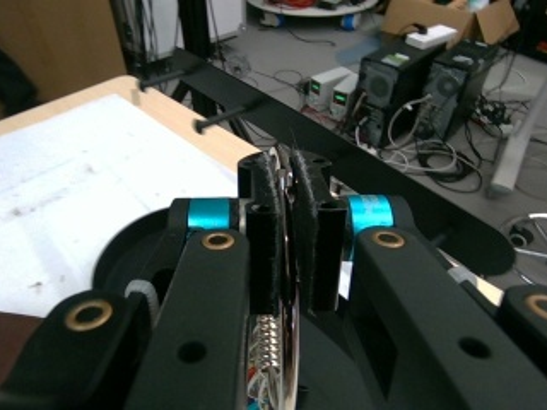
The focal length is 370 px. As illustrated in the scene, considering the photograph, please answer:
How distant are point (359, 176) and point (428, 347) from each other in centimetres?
14.0

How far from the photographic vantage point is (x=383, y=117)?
4.920 ft

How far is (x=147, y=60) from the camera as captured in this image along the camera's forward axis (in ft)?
3.933

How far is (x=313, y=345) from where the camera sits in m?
0.306

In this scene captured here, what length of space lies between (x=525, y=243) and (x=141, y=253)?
1227 mm

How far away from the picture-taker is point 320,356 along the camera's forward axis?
30.0 centimetres

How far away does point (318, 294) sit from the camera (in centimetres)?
9.1

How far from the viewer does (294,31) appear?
2.574 m

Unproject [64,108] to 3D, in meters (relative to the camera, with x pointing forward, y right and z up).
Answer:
(0.598, -0.350, 0.162)

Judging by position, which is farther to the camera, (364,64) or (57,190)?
(364,64)

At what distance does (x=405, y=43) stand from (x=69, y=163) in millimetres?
1439

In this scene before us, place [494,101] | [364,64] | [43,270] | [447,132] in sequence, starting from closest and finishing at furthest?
[43,270] → [364,64] → [447,132] → [494,101]

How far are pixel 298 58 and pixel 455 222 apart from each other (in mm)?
2278

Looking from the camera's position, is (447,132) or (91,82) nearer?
(447,132)

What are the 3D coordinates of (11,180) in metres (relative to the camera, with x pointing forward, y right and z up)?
(0.452, -0.335, 0.032)

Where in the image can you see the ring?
[284, 257]

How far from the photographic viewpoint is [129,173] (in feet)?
1.522

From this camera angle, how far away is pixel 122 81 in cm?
68.9
